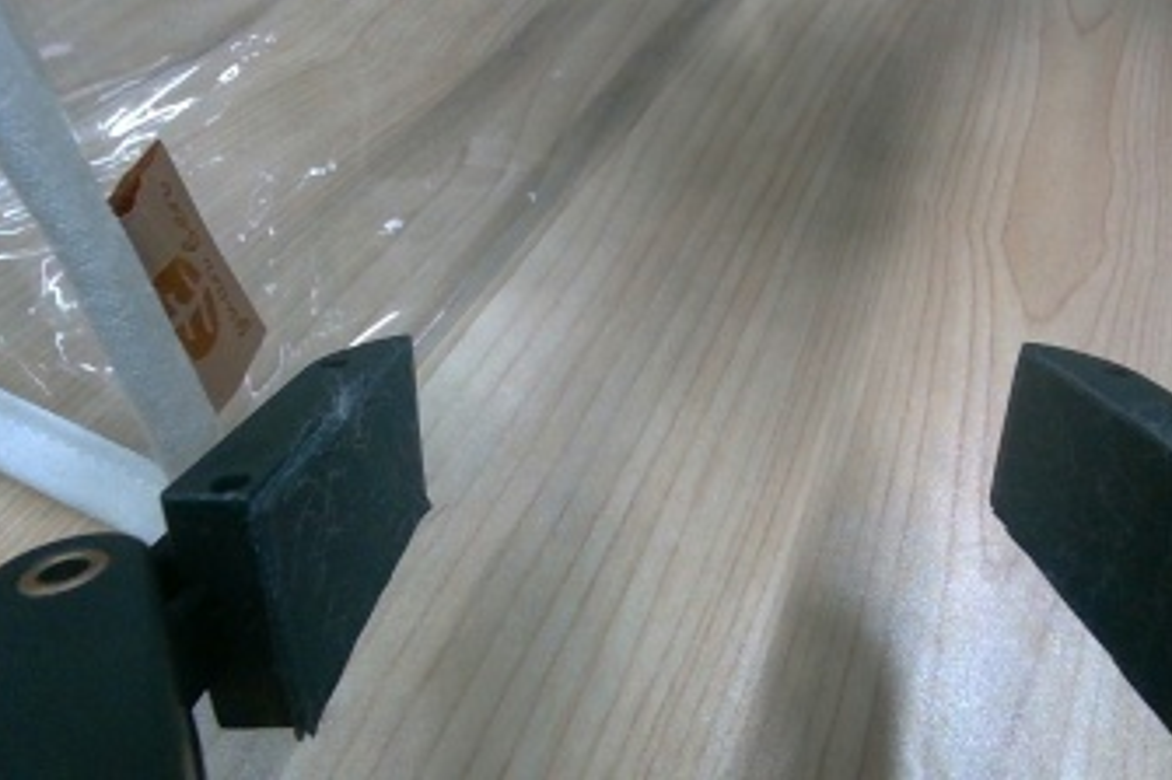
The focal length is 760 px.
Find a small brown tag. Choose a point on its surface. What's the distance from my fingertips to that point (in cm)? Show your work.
Where the fingertips would meet: pixel (709, 404), depth ≈ 11.2 cm
Small brown tag: pixel (204, 299), depth ≈ 9.5 cm
Ahead = object depth - fingertip depth = 9.5 - 11.2 = -1.7 cm
Right of the fingertips ≈ -6.5 cm
Down from the fingertips ≈ -1.4 cm
Straight-line distance = √(ahead² + right² + down²) = √((-1.7)² + (-6.5)² + (-1.4)²) = 6.9 cm
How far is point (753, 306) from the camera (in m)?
0.15
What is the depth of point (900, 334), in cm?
15.1
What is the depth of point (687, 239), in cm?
16.3
